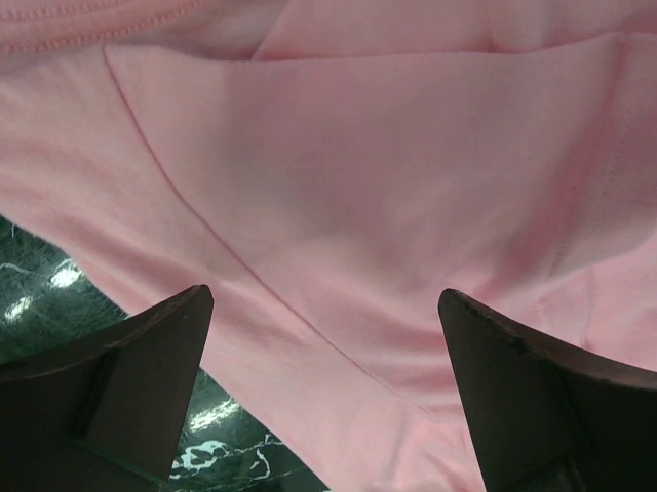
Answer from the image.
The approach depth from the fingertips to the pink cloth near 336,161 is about 3 centimetres.
